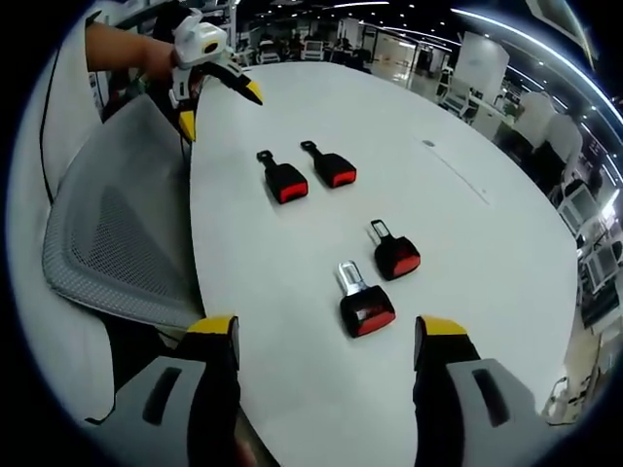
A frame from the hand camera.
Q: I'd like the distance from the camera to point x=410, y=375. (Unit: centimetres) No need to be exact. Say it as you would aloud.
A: eighteen centimetres
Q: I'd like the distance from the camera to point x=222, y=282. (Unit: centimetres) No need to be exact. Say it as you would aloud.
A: twenty-three centimetres
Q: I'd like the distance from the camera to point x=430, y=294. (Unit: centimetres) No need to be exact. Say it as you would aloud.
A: twenty-four centimetres
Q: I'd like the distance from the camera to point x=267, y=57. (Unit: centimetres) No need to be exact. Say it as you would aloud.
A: two hundred forty-six centimetres
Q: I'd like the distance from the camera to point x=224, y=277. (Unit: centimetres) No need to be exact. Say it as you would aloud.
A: twenty-three centimetres
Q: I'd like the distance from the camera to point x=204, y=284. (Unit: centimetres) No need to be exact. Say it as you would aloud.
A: twenty-two centimetres
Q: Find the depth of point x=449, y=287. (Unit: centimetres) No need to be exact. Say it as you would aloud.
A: twenty-five centimetres
